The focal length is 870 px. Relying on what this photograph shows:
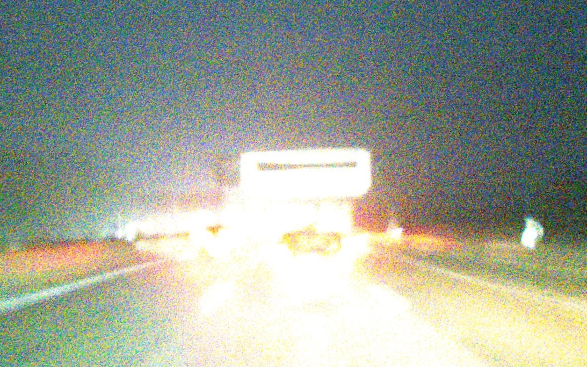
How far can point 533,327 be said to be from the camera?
13.7m

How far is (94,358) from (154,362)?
852 mm

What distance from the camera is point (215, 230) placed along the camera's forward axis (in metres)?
32.7

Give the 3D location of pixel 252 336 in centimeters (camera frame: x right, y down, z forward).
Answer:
(-60, 211, 1250)

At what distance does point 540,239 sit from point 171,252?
18083mm

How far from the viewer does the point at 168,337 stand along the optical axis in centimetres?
1193

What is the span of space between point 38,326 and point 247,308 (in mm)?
3479

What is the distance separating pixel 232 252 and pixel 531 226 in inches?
481

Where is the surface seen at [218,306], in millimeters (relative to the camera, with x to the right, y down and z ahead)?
(-1501, 2343, 17277)

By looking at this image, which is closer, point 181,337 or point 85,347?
point 85,347

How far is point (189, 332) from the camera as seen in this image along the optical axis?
1265 cm

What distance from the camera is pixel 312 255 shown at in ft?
49.2

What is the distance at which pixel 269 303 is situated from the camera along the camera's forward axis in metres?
14.8

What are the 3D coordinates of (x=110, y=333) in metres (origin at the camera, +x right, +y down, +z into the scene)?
(-2.63, 2.05, 12.38)

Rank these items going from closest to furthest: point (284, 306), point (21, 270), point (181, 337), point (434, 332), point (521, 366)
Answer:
1. point (521, 366)
2. point (181, 337)
3. point (434, 332)
4. point (284, 306)
5. point (21, 270)

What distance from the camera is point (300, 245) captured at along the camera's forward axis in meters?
15.1

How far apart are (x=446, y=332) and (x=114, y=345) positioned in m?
4.84

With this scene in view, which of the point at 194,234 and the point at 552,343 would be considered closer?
the point at 552,343

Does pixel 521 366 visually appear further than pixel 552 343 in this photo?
No

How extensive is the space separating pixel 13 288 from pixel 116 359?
37.8 feet

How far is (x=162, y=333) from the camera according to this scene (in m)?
12.4

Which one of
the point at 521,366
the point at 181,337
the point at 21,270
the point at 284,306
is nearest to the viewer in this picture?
the point at 521,366

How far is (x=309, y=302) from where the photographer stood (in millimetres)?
14796
